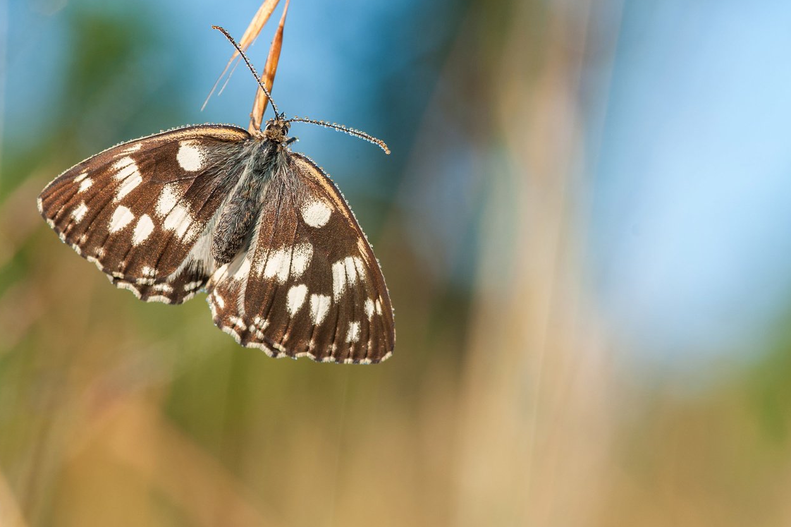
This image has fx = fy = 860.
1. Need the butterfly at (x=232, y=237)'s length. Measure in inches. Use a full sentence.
Taking its longest dimension, the butterfly at (x=232, y=237) measures about 1.7 in.
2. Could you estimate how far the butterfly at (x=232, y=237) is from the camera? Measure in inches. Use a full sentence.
From the lens, the butterfly at (x=232, y=237) is about 4.0 in away.
